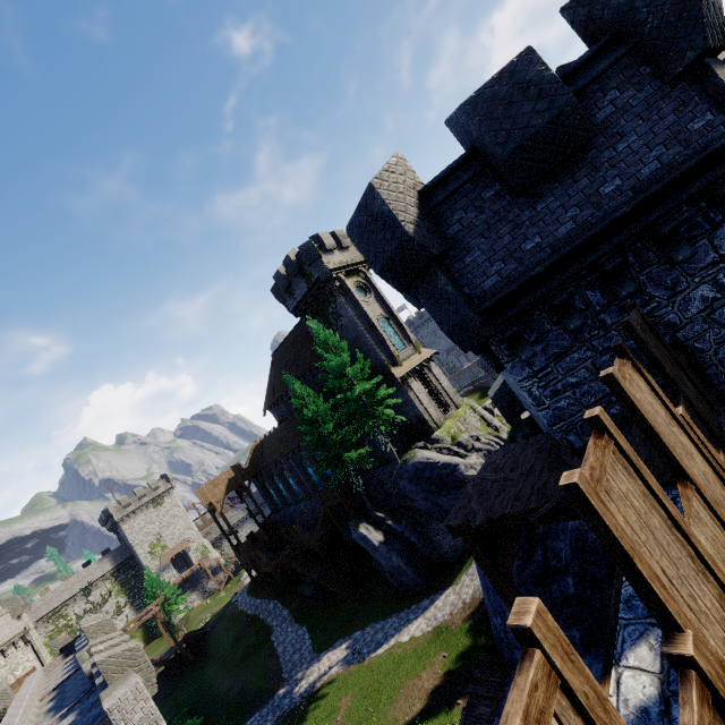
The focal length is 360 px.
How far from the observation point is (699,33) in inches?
211

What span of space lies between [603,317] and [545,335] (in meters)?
1.03

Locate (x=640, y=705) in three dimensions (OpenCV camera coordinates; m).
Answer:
(2.21, 2.73, 2.88)

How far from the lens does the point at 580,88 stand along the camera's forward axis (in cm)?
607

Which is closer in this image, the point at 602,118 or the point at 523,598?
the point at 523,598

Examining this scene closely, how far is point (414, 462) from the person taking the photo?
2616 cm

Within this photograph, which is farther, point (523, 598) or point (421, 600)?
point (421, 600)

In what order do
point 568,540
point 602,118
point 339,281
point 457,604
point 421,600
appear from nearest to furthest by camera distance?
point 602,118 < point 568,540 < point 457,604 < point 421,600 < point 339,281

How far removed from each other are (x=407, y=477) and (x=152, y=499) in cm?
6038

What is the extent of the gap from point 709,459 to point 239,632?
4563 centimetres

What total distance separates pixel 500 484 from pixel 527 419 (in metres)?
4.48

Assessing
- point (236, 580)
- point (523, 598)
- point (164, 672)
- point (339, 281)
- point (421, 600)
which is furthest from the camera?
point (236, 580)

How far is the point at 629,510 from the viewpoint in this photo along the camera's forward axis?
104 inches

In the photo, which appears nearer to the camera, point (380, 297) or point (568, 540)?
point (568, 540)

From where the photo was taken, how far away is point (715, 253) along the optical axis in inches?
246

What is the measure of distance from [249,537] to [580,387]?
4716cm

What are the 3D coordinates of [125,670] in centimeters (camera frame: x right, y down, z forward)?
(-840, 1089, 1284)

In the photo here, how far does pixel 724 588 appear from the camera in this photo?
2.88m

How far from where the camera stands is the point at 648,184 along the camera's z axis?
601 cm

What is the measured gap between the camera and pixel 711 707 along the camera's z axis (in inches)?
83.0

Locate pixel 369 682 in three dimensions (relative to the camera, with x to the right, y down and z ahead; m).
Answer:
(0.44, 19.17, 21.72)

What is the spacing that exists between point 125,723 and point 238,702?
23.8m

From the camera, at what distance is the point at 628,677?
311 cm
